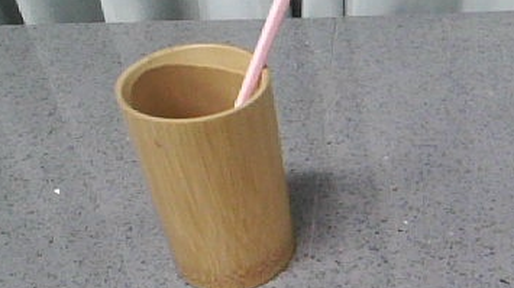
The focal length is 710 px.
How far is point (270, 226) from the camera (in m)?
0.419
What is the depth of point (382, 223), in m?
0.483
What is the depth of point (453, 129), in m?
0.561
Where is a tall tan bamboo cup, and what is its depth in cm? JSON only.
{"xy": [210, 157], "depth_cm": 36.5}
